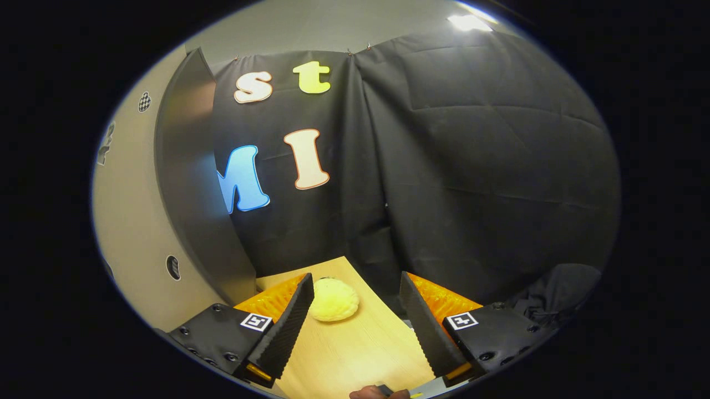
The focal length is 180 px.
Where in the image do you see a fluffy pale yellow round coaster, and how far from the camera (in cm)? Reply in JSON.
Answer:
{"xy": [334, 300], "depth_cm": 38.9}

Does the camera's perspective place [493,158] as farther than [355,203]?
No

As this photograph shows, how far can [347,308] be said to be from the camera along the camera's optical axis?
0.39 meters

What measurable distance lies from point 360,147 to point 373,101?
27.0 centimetres

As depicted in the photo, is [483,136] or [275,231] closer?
[483,136]

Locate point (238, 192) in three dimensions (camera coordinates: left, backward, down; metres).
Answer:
(0.469, -0.592, -0.050)

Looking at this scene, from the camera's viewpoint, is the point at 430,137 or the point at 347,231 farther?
the point at 347,231

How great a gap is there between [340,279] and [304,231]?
1.046 ft

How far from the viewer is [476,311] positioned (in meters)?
0.06

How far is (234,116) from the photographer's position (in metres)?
0.54

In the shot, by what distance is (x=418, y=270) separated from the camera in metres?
0.73

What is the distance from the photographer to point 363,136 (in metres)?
0.79

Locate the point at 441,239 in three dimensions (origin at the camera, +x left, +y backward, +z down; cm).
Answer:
(-34.1, -63.4, 16.0)

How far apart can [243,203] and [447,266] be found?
0.89 m

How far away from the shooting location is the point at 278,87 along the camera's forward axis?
61.2 cm

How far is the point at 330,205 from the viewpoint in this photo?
832mm

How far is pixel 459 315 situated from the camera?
63 millimetres

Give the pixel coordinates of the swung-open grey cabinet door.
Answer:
[188,182]

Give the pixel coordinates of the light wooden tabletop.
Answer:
[355,355]

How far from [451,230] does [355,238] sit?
0.47 m
